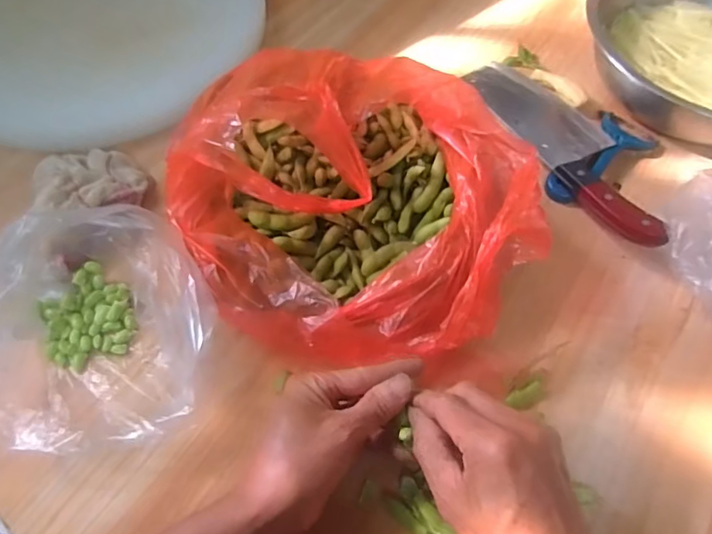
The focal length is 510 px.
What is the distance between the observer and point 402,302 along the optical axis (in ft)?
1.339

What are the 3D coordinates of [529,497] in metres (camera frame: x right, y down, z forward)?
(0.093, 0.124, 0.286)

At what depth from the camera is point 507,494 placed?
28.4cm

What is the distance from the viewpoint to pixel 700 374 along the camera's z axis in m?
0.447

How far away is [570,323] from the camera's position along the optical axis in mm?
465

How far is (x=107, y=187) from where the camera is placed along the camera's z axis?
0.475 meters

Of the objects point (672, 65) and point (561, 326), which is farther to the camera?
point (672, 65)

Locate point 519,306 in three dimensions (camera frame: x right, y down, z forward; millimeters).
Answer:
(146, 36, 478)

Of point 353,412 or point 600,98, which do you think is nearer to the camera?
point 353,412

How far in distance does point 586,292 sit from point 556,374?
0.089 m

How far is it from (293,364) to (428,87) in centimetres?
25.4

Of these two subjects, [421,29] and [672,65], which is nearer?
[672,65]

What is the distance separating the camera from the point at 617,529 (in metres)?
0.384

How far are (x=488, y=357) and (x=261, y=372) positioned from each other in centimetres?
19.3

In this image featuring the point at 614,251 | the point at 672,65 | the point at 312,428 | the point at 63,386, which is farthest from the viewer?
the point at 672,65

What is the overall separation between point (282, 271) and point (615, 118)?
42.2 cm

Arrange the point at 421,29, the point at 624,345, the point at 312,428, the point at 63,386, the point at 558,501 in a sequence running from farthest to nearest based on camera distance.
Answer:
the point at 421,29 → the point at 624,345 → the point at 63,386 → the point at 312,428 → the point at 558,501

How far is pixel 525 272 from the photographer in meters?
0.493

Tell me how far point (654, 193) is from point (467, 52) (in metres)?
0.266

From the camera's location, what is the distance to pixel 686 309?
1.569 ft

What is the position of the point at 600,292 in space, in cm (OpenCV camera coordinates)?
(21.7, 2.3, 48.1)

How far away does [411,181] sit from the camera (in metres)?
0.454

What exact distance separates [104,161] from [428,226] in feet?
1.048
